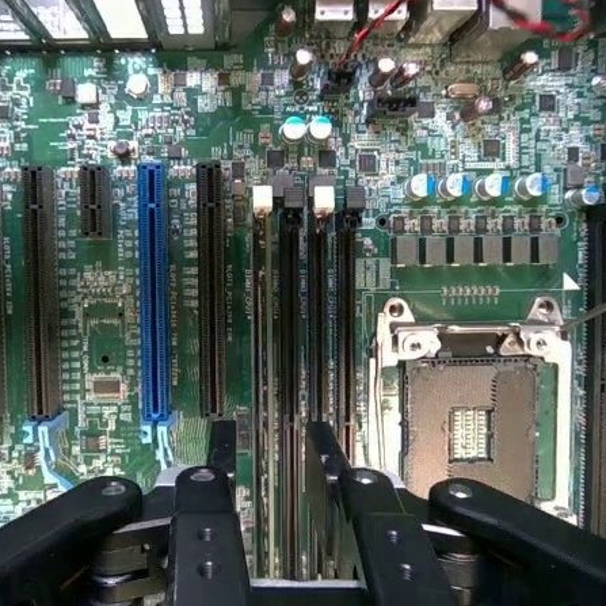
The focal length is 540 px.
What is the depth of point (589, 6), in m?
0.190
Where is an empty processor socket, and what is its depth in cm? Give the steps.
Pixel: (469, 423)
Edges: (406, 426), (535, 430)
Size in the image = sqrt((535 - 406)**2 + (430 - 426)**2) = 129 px
True size ~ 4.9 cm
Depth = focal length * true size / size in the image = 540 * 4.9 / 129 = 20.5 cm
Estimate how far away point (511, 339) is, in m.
0.196
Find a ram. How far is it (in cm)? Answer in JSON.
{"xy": [270, 364], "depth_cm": 19.6}
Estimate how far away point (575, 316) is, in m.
0.198
